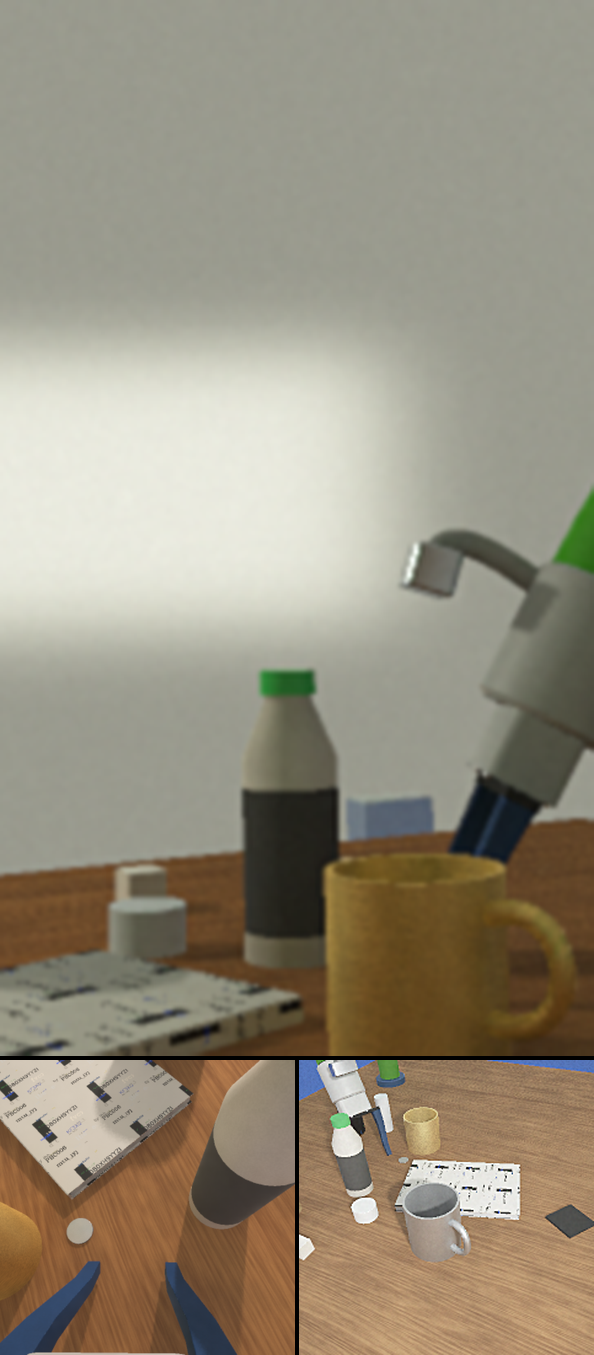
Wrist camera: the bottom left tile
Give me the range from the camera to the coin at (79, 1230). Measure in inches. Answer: 7.6 inches
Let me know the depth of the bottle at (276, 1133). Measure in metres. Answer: 0.081 metres
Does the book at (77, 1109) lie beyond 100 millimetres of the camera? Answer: yes
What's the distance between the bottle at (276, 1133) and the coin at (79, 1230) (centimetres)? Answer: 15.7 centimetres
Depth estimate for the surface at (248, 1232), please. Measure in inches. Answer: 7.4 inches
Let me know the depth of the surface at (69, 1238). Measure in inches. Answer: 7.5 inches
